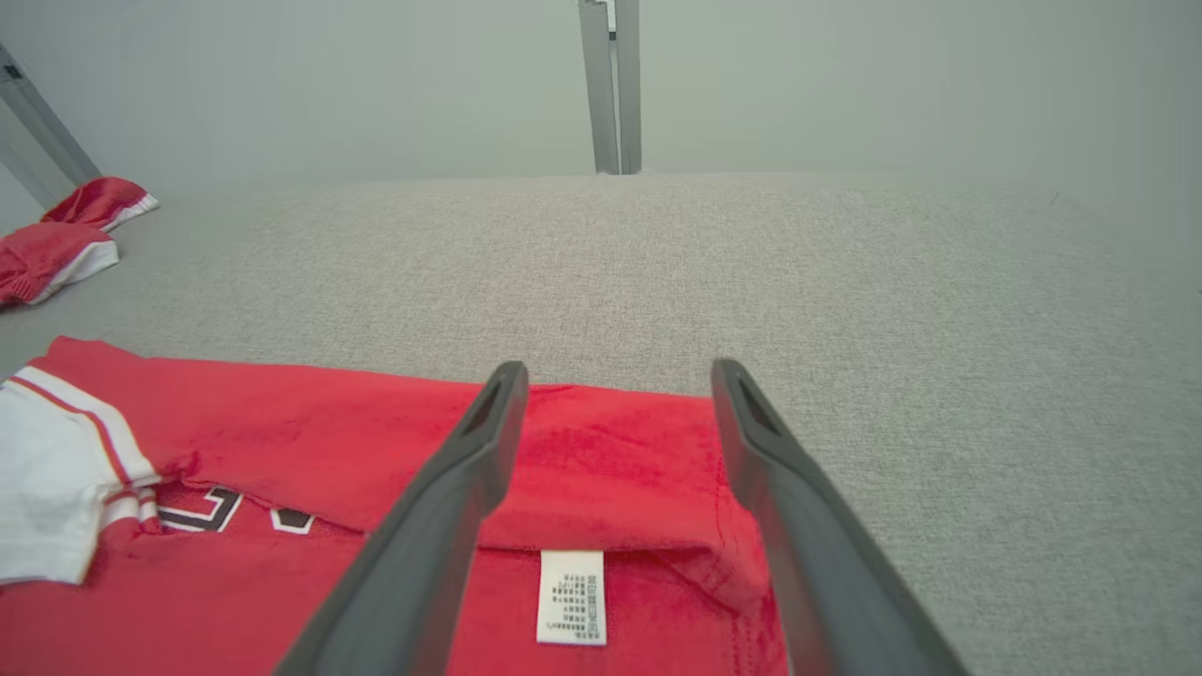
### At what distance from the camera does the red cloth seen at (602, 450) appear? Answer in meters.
0.204 m

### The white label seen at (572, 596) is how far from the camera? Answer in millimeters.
171 mm

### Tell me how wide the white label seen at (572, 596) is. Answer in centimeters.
2.5 cm

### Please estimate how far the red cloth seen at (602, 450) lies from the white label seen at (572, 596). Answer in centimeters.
5.8 cm

